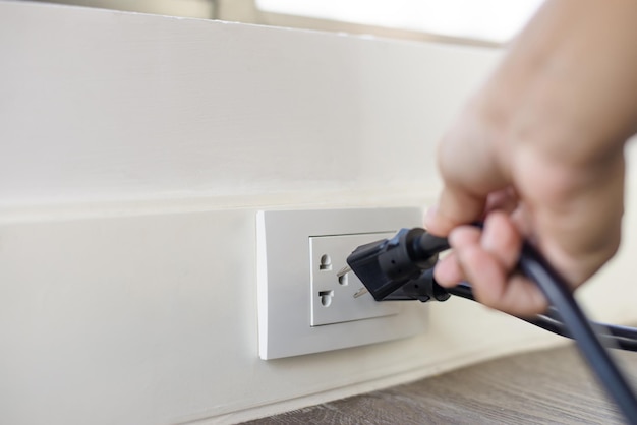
[INFO] the black electrical plug located at (396, 260) grasp width: 2.9 cm
[INFO] true width of the white wall outlet located at (317, 285): 10.4 cm
